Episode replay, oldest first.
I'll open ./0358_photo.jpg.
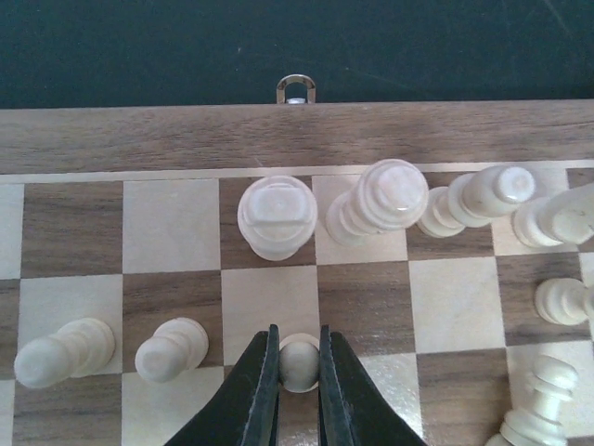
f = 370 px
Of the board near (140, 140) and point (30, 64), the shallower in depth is the board near (140, 140).
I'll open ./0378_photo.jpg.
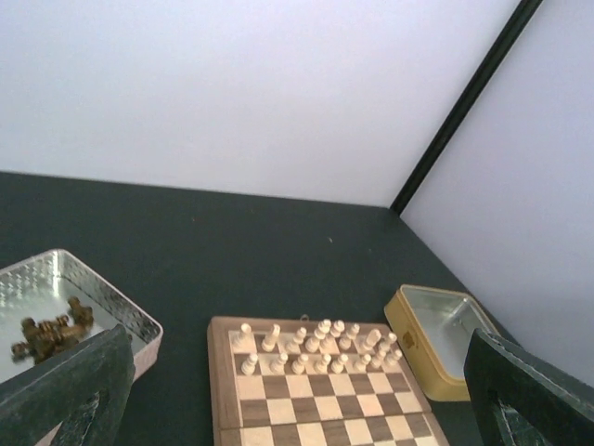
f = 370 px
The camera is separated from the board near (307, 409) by 41.8 cm.
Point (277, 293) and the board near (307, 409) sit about 20.3 cm from each other.
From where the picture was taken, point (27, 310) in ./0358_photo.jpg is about 11.0 cm away.
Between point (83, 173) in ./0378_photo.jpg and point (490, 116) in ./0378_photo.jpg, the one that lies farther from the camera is point (490, 116) in ./0378_photo.jpg.
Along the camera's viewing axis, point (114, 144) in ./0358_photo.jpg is 11.8 cm out.
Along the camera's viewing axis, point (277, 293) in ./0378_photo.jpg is 58.7 cm out.
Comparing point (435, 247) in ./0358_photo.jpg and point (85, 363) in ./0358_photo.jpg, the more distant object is point (435, 247) in ./0358_photo.jpg.
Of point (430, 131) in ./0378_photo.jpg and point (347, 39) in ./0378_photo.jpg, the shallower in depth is point (347, 39) in ./0378_photo.jpg.
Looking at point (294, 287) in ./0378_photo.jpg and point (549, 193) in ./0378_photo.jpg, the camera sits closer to point (294, 287) in ./0378_photo.jpg.
